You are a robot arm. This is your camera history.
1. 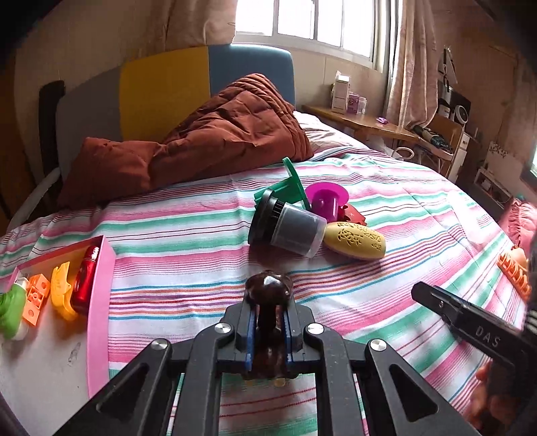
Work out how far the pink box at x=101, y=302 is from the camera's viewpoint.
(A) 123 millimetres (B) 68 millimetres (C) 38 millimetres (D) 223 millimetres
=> A
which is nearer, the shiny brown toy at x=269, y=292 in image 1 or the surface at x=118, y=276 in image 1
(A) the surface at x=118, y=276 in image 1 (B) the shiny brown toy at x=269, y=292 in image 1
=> B
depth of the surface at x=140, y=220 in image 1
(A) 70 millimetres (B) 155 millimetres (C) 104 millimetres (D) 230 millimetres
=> D
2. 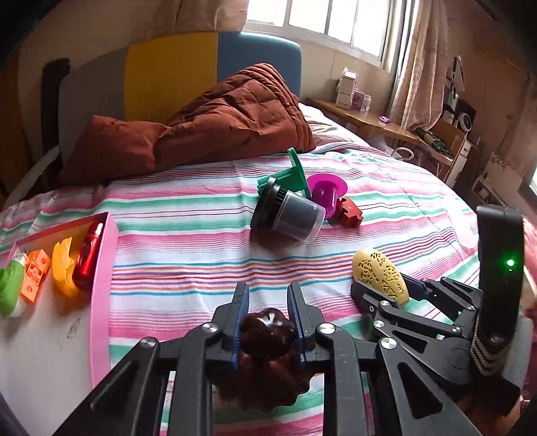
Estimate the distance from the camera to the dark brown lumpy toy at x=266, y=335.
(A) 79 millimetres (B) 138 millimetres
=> A
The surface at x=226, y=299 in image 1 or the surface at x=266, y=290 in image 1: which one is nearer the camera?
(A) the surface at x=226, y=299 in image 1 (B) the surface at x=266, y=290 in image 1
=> B
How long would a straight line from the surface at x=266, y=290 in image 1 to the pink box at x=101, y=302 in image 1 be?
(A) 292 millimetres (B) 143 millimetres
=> B
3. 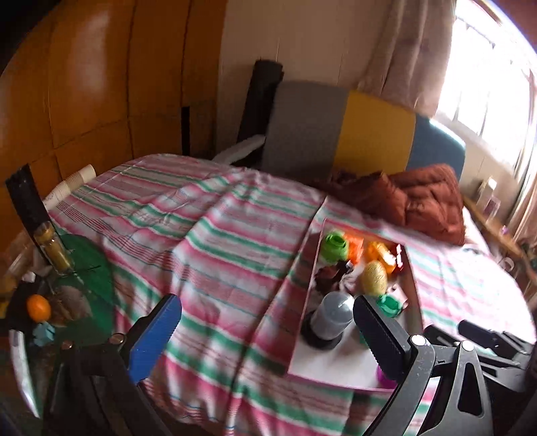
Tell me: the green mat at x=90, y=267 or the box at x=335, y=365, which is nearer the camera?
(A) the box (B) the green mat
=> A
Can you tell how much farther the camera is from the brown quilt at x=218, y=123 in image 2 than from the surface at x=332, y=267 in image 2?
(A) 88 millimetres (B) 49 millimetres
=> A
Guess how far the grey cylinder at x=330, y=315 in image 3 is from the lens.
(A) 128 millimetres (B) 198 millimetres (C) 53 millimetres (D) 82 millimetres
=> B
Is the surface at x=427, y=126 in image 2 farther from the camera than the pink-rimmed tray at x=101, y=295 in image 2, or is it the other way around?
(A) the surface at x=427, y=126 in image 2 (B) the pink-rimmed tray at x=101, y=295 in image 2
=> A
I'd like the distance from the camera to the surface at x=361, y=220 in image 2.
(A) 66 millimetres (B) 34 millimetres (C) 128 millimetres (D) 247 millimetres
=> D
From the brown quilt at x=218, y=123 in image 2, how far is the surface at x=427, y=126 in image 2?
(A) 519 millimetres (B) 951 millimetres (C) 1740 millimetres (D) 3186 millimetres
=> C
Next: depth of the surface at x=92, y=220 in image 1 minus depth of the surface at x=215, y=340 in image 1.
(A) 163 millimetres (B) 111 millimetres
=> A
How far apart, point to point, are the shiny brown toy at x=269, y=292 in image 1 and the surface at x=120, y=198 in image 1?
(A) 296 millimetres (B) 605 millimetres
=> A
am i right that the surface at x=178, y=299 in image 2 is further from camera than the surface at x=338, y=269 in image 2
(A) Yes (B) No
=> B
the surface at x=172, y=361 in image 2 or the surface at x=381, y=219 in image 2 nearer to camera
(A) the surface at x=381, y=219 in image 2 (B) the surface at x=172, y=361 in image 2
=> B
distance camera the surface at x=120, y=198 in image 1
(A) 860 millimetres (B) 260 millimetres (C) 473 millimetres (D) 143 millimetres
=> B
